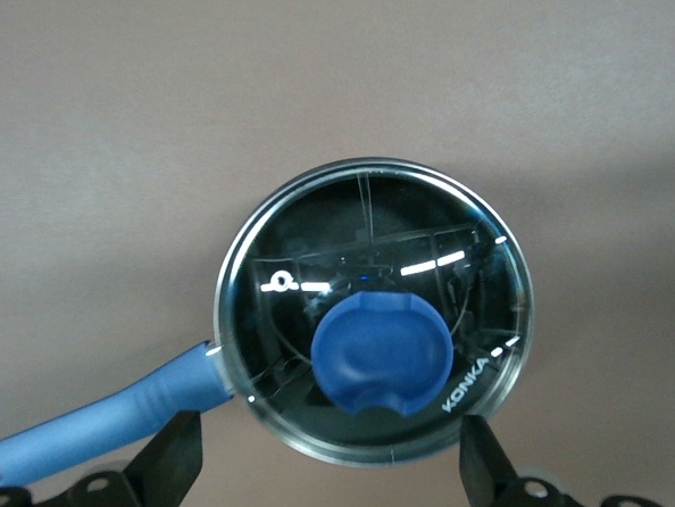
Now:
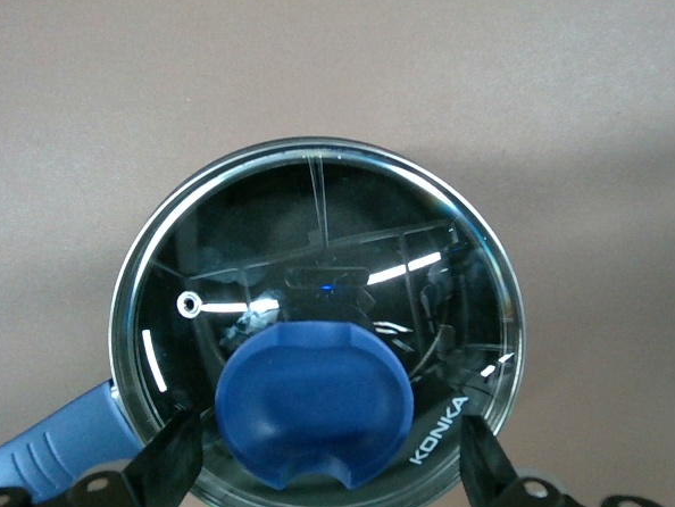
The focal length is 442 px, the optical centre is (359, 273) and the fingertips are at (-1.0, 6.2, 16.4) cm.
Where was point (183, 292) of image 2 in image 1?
[277, 272]
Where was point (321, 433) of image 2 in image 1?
[385, 374]
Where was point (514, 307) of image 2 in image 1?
[526, 297]
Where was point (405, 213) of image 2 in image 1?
[436, 216]
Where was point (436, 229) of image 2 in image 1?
[462, 231]
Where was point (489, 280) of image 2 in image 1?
[506, 274]
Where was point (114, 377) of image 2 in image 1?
[216, 337]
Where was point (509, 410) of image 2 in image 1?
[515, 385]
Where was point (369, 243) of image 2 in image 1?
[406, 241]
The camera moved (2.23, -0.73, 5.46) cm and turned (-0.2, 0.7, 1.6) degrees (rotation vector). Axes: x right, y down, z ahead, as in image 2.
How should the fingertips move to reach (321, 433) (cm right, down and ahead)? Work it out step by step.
In image 1: (385, 374)
Lens distortion: small
Without the rotation = (385, 374) rotated by (0.2, -0.7, -1.6) degrees = (382, 372)
Disparity in x = 382 − 321 = 61 px
Pixels from centre = 382 − 359 = 23 px
Depth = (focal length × move right − pixels from centre × move ahead) / disparity = (442 × 2.23 − 23 × 5.46) / 61 = (985.66 − 125.58) / 61 = 860.08 / 61 = 14.1 cm
Right of the camera = (x − centre x) × depth / focal length = (321 − 359) × 14.1 / 442 = -1.2 cm
Down from the camera = (y − centre y) × depth / focal length = (433 − 273) × 14.1 / 442 = 5.1 cm
Offset = (right, down, depth) − fingertips = (-1.2, 5.1, 14.1) − (-1.0, 6.2, 16.4) = (-0.2, -1.1, -2.3) cm
Would closing now pinch that exact spot? maybe
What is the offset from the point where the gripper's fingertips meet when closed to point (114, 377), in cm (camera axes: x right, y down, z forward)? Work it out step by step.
In image 1: (216, 337)
Lens distortion: small
Without the rotation = (216, 337) rotated by (0.2, -0.7, -1.6) degrees = (212, 340)
Disparity in x = 212 − 114 = 98 px
Pixels from centre = 212 − 359 = -147 px
Depth = (focal length × move right − pixels from centre × move ahead) / disparity = (442 × 2.23 − (-147) × 5.46) / 98 = (985.66 − (-802.62)) / 98 = 1788.28 / 98 = 18.2 cm
Right of the camera ≈ -10.2 cm
Down from the camera ≈ 4.4 cm
Offset = (right, down, depth) − fingertips = (-10.2, 4.4, 18.2) − (-1.0, 6.2, 16.4) = (-9.2, -1.8, 1.8) cm
Would closing now pinch that exact spot? no
